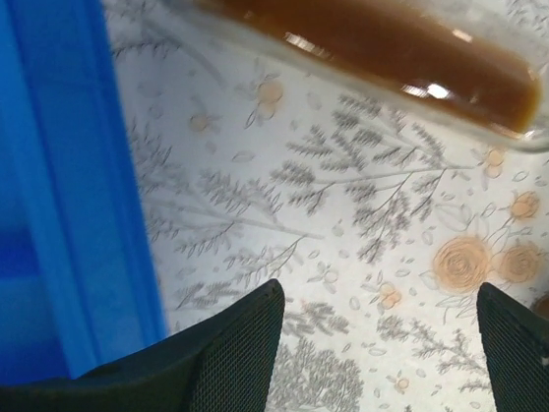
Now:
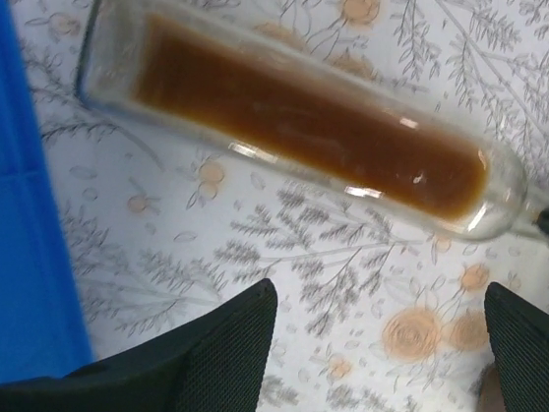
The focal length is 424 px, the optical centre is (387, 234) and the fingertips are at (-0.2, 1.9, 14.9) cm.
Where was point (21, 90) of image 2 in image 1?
[96, 5]
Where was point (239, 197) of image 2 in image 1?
[296, 117]
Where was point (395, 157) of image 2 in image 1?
[452, 73]
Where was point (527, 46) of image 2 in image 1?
out of view
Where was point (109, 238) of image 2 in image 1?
[172, 157]
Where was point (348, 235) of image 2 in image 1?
[401, 158]
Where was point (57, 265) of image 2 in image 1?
[124, 183]
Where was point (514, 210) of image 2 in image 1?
out of view
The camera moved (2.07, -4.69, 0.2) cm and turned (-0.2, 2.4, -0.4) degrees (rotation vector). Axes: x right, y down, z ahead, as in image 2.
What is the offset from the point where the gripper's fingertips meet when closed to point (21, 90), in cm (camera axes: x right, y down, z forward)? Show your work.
In image 1: (96, 5)
Lens distortion: small
With the camera's turn undone = (96, 5) rotated by (0.2, -2.4, 0.4) degrees = (70, -6)
Disparity in y = -6 − 90 = -96 px
Pixels from centre = -6 − 234 = -240 px
Depth = (focal length × move down − pixels from centre × move ahead) ÷ disparity = (424 × (-4.69) − (-240) × 0.2) ÷ (-96) = (-1988.56 − (-48)) ÷ (-96) = -1940.56 ÷ (-96) = 20.2 cm
Right of the camera ≈ -17.7 cm
Down from the camera ≈ -6.9 cm
Offset = (right, down, depth) − fingertips = (-17.7, -6.9, 20.2) − (-0.2, 1.9, 14.9) = (-17.5, -8.8, 5.3) cm
Between the fingers? no
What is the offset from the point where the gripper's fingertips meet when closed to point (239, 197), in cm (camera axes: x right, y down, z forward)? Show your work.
In image 1: (296, 117)
Lens distortion: small
With the camera's turn undone = (296, 117) rotated by (0.2, -2.4, 0.4) degrees = (278, 114)
Disparity in y = 114 − 197 = -83 px
Pixels from centre = 114 − 234 = -120 px
Depth = (focal length × move down − pixels from centre × move ahead) ÷ disparity = (424 × (-4.69) − (-120) × 0.2) ÷ (-83) = (-1988.56 − (-24)) ÷ (-83) = -1964.56 ÷ (-83) = 23.7 cm
Right of the camera = (x − centre x) × depth ÷ focal length = (239 − 387) × 23.7 ÷ 424 = -8.3 cm
Down from the camera = (y − centre y) × depth ÷ focal length = (197 − 234) × 23.7 ÷ 424 = -2.1 cm
Offset = (right, down, depth) − fingertips = (-8.3, -2.1, 23.7) − (-0.2, 1.9, 14.9) = (-8.1, -4.0, 8.8) cm
Between the fingers? no
